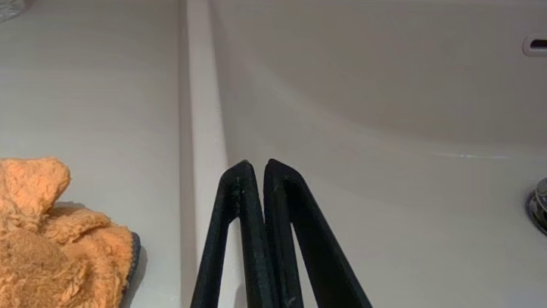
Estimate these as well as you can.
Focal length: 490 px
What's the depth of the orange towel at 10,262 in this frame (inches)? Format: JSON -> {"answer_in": 6.4}
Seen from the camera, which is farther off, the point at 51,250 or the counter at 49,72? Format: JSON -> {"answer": "counter at 49,72"}
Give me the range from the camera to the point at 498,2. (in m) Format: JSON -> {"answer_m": 0.362}
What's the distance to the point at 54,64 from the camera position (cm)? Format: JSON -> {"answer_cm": 37.9}
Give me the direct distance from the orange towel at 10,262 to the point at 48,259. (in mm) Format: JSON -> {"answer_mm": 15}
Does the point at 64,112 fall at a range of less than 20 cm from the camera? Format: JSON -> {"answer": false}
